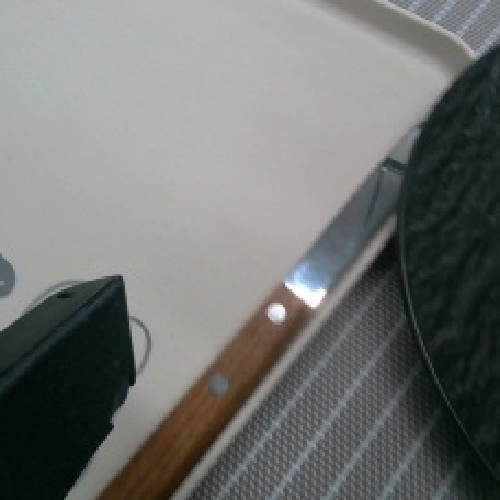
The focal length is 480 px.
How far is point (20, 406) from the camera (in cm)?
6.0
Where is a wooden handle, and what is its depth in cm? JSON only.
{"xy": [132, 498], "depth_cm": 13.4}
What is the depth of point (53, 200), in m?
0.182
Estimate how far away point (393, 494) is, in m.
0.140
